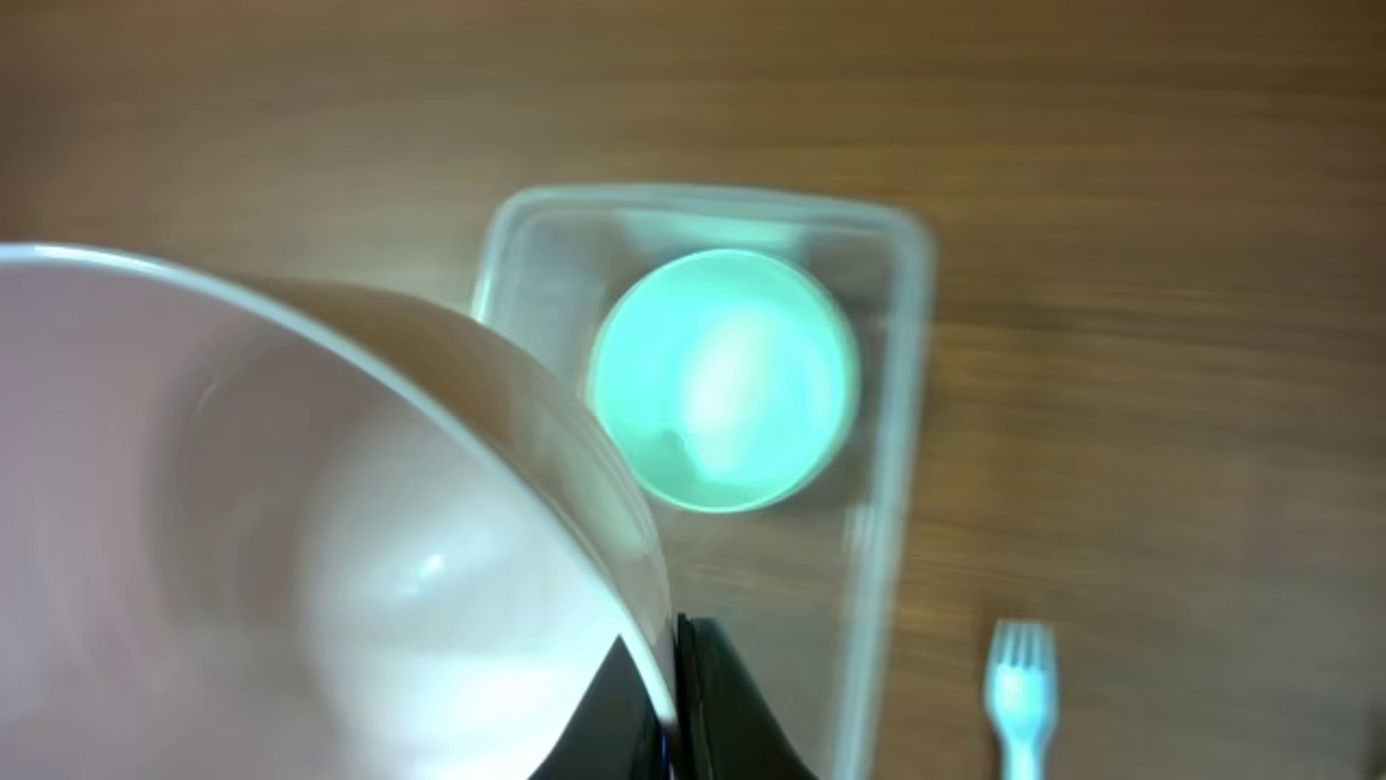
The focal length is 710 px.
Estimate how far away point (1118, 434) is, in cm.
32.8
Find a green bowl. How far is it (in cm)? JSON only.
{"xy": [724, 354], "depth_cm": 36.7}
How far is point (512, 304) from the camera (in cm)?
41.1
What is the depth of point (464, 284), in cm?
42.2
